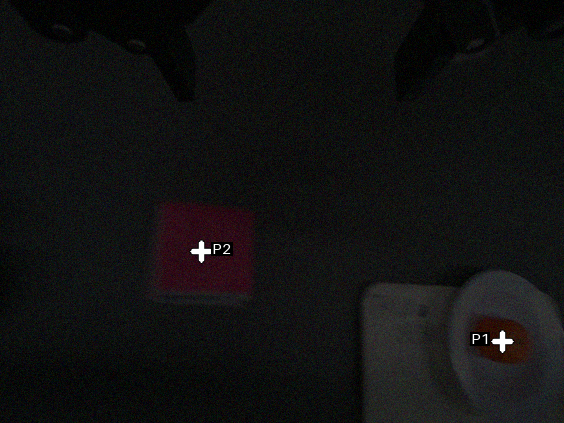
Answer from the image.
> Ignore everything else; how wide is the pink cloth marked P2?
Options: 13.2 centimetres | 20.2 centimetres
13.2 centimetres
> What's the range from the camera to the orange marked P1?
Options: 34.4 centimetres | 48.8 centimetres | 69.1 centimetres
48.8 centimetres
